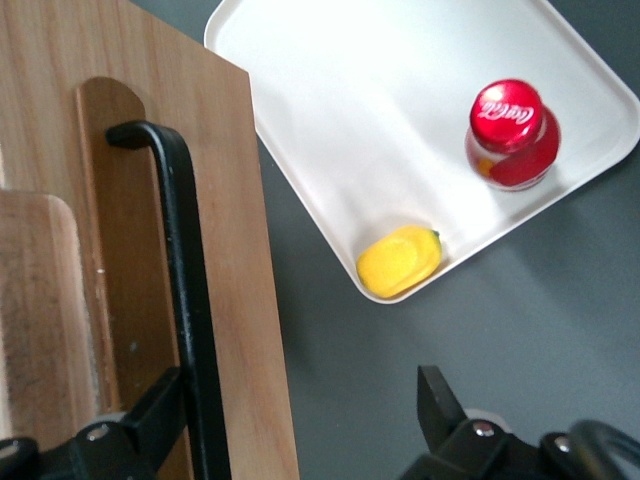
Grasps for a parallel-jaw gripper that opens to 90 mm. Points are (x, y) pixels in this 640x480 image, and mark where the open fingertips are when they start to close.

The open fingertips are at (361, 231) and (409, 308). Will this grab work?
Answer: Yes

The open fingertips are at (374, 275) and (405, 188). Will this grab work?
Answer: No

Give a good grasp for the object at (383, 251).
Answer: [[390, 301], [431, 218]]

